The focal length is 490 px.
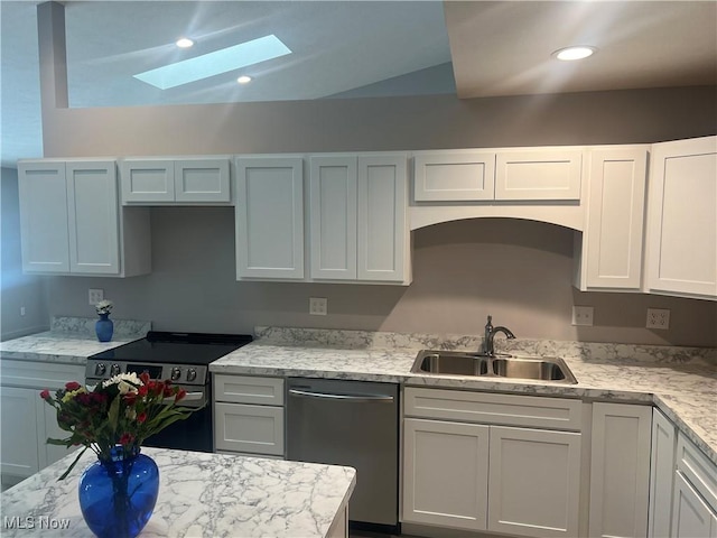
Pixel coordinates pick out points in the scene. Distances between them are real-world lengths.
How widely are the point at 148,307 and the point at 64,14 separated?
1.97m

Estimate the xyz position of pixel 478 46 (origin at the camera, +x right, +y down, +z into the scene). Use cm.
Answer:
(51, -93, 205)

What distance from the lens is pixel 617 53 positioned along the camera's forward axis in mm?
2123

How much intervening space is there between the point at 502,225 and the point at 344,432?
148 centimetres

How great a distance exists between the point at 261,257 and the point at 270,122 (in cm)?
92

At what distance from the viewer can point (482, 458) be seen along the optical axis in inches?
96.0

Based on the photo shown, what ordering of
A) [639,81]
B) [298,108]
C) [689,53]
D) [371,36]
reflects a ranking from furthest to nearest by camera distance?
[371,36], [298,108], [639,81], [689,53]

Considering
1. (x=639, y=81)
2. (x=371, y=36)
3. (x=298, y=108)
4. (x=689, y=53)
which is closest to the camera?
(x=689, y=53)

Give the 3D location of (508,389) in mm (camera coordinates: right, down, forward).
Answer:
(729, 587, 2377)

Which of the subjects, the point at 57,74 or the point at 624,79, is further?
the point at 57,74

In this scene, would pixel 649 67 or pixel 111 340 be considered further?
pixel 111 340

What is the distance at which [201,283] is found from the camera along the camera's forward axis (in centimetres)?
331

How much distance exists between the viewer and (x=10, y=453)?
306 centimetres

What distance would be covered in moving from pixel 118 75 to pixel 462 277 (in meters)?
3.09

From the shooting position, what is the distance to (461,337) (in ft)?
9.75

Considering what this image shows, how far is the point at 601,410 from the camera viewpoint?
90.3 inches

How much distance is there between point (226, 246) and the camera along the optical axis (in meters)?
3.25

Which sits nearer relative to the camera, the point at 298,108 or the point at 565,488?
the point at 565,488

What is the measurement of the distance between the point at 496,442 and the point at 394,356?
28.9 inches

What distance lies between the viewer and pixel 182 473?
1.45 m

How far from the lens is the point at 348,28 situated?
355 cm

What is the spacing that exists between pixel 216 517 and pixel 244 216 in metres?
1.93

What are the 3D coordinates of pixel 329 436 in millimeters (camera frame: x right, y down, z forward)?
(-151, 886, 2580)
